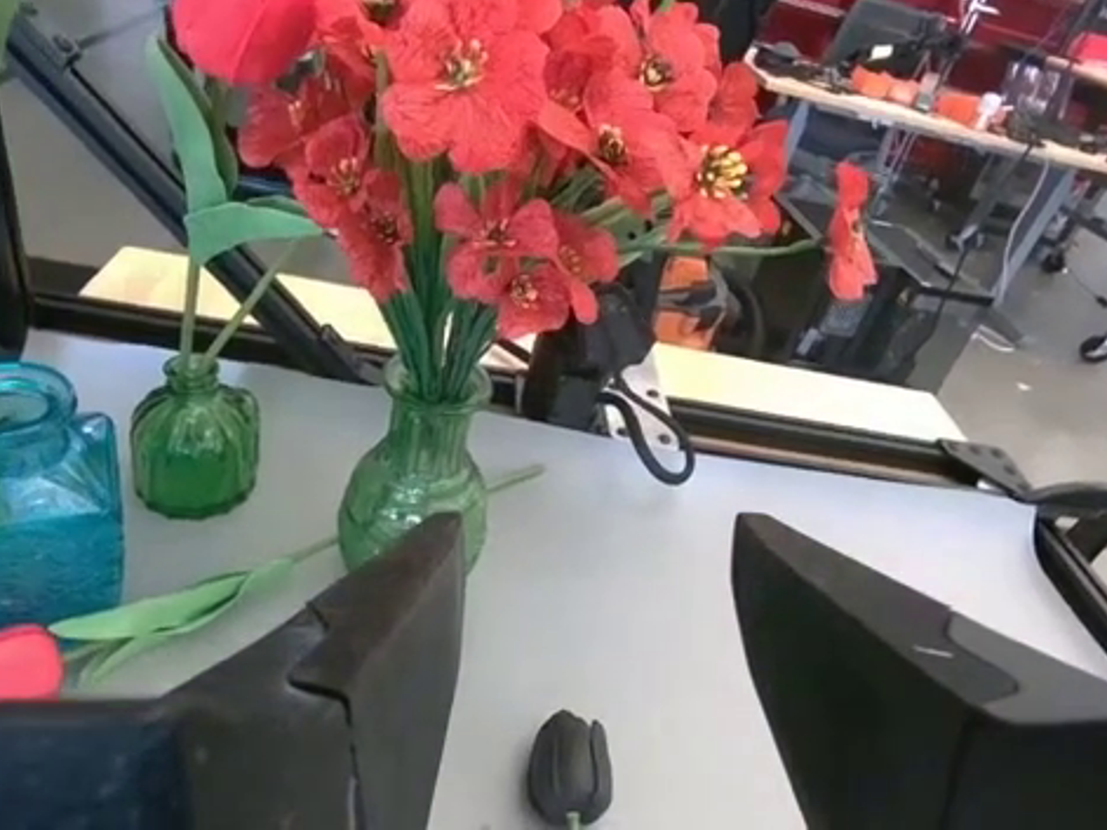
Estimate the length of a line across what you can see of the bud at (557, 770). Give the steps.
Actual size ≈ 3.5 cm
Edges: (527, 770), (609, 770)
Size in the image = 609 - 527 = 82 px
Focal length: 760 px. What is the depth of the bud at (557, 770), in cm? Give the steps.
Depth = focal length * actual size / size in the image = 760 * 3.5 / 82 = 32.4 cm
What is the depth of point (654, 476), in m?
0.476
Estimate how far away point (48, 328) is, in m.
0.492
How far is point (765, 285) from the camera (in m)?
2.283
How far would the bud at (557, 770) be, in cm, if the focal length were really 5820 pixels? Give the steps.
Depth = focal length * actual size / size in the image = 5820 * 3.5 / 82 = 248.4 cm
